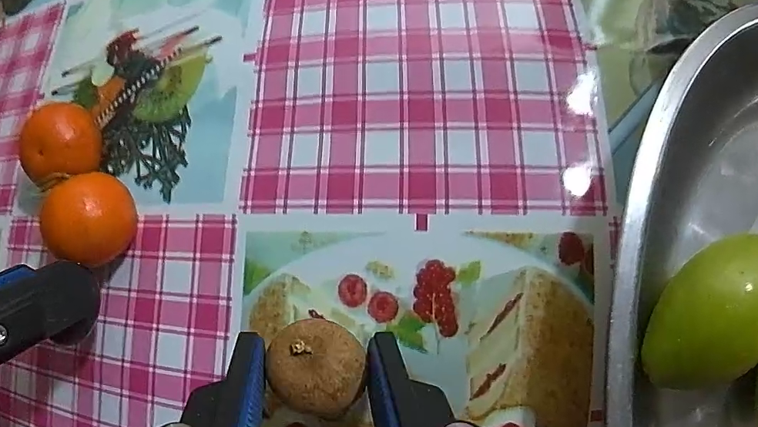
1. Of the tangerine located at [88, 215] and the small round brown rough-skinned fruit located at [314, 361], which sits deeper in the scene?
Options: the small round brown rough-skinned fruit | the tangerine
the tangerine
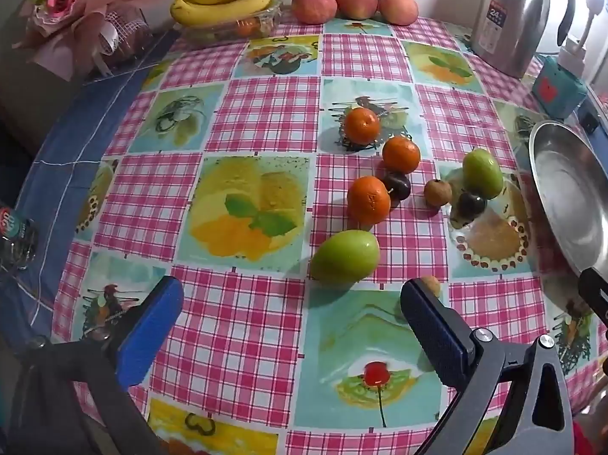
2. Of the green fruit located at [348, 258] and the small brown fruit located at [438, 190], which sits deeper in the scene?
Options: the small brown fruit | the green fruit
the small brown fruit
